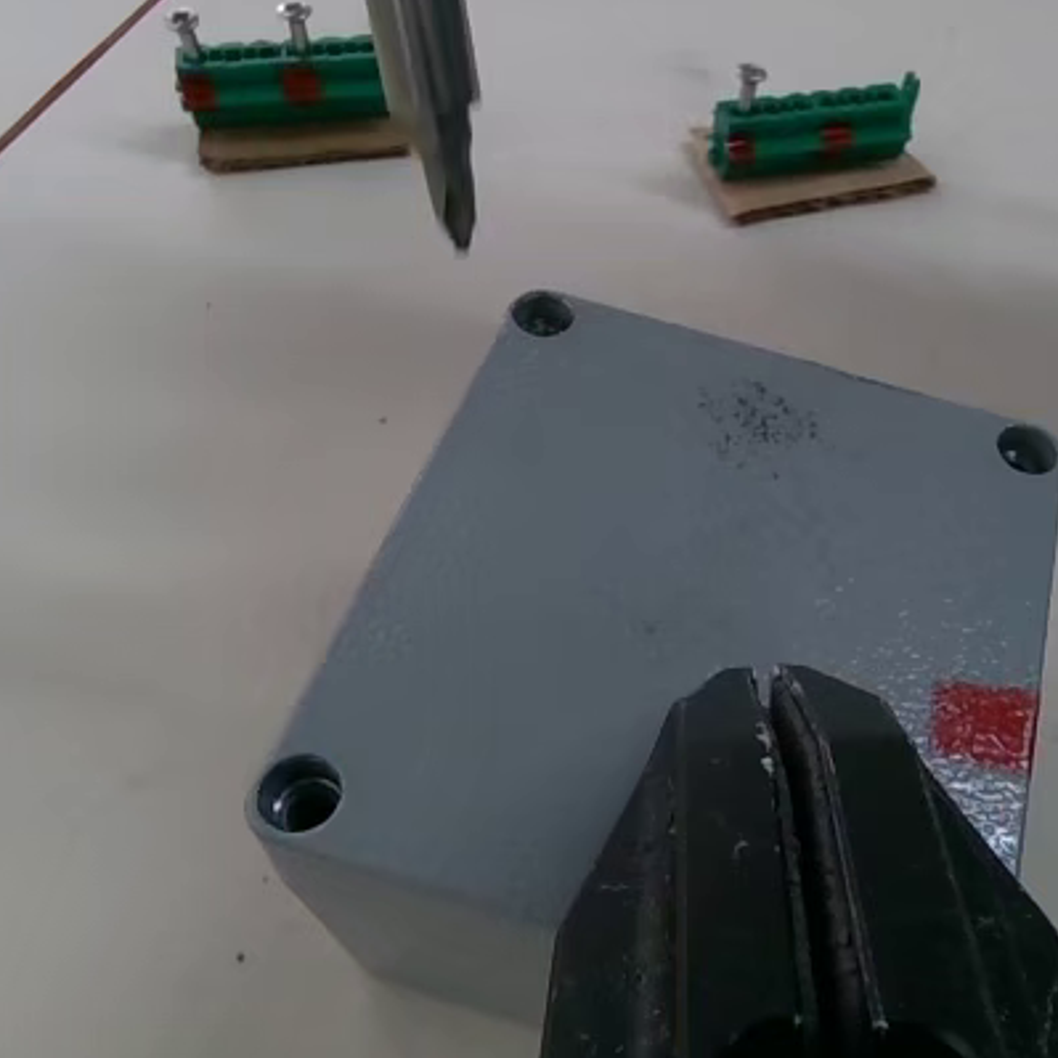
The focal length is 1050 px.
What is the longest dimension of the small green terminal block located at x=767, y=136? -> about 1.8 inches
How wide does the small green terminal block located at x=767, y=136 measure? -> about 0.6 inches
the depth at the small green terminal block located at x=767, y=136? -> about 8.7 inches
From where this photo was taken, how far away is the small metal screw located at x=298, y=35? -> about 8.2 inches
